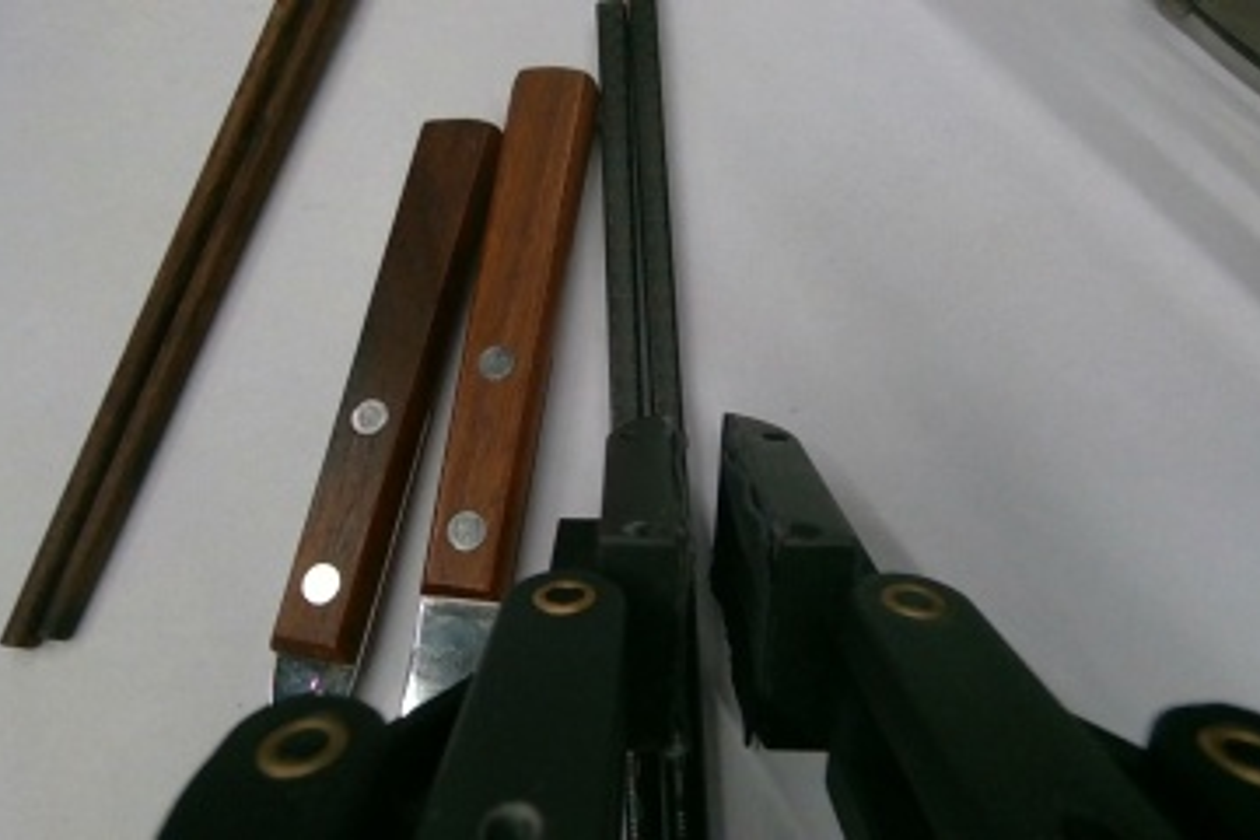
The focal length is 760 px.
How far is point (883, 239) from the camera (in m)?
0.13
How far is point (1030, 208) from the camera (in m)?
0.13
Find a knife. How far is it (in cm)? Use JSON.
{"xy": [554, 96], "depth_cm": 13.8}
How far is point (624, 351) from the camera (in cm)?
12.7
